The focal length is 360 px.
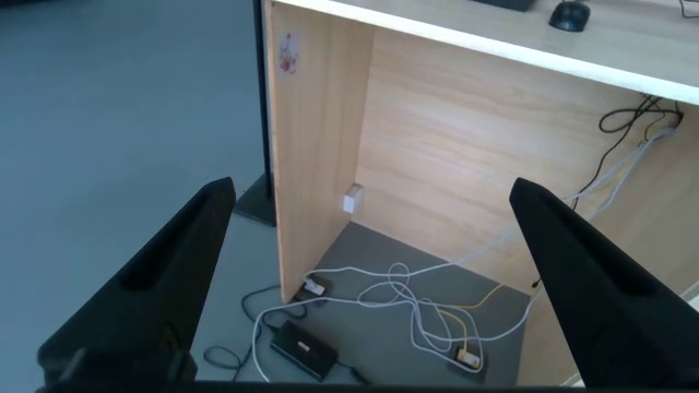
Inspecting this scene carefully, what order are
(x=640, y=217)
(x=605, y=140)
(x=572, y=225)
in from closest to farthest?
(x=572, y=225) → (x=640, y=217) → (x=605, y=140)

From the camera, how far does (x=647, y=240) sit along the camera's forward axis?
758 millimetres

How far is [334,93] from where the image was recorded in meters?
0.906

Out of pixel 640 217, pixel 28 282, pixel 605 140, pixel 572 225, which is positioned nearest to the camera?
pixel 572 225

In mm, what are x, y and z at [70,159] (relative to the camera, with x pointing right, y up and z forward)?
(-1272, 191, 1596)

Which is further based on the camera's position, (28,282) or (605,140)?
(28,282)

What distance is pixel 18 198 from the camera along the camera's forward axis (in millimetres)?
1422

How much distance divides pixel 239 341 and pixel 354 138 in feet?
2.407

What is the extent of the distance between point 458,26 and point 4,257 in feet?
5.288

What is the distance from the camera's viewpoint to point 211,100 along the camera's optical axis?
6.442 feet

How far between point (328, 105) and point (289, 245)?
1.290 feet

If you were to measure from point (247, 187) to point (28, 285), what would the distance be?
80.2 centimetres

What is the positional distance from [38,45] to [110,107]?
0.946 m

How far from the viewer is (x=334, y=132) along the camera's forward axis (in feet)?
3.282

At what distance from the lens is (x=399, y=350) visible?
1.150 metres

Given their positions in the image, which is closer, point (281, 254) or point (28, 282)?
point (281, 254)

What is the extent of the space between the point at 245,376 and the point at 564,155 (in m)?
1.104

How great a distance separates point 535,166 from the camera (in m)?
1.041

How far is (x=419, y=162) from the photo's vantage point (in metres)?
1.197

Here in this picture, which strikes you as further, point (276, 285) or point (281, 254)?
point (276, 285)

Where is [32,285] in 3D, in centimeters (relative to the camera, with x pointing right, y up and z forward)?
(-106.3, -27.6, 117.4)

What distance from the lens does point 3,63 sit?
2085mm

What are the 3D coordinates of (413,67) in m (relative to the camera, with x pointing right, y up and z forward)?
(0.174, 0.384, 1.018)
